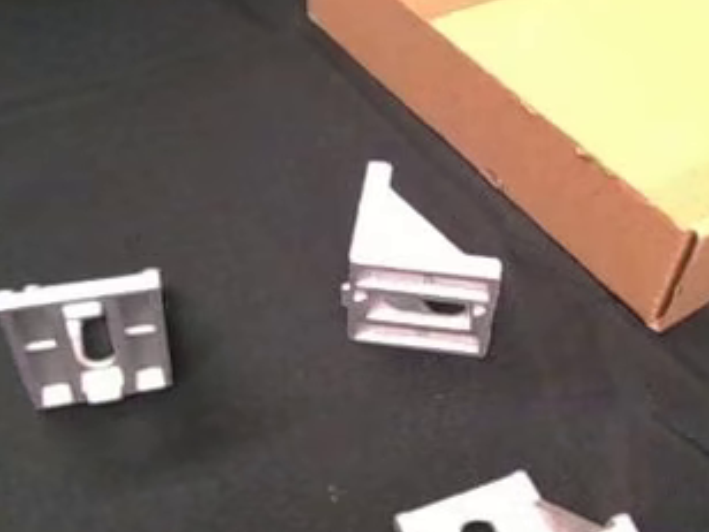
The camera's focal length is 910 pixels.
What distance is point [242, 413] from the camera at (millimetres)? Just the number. 246
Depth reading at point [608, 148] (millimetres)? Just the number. 326
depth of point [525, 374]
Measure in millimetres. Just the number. 258
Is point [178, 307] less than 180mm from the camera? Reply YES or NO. NO
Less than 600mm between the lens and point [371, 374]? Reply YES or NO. YES
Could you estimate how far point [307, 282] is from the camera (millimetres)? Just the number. 278
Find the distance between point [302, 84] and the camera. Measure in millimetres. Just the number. 346
